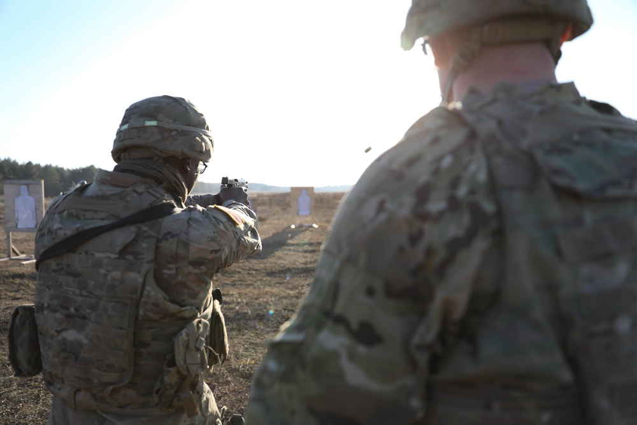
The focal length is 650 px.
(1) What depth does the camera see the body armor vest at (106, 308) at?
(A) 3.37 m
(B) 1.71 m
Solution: (B)
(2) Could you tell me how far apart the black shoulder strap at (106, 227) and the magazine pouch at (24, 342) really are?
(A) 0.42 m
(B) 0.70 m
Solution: (A)
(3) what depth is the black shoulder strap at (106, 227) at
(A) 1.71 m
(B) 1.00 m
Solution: (A)
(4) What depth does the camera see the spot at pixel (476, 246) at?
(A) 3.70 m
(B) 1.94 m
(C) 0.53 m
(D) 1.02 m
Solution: (D)
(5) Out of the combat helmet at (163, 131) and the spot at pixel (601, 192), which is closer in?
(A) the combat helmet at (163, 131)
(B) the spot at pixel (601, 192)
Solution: (B)
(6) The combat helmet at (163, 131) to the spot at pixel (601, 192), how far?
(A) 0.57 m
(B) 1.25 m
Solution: (B)
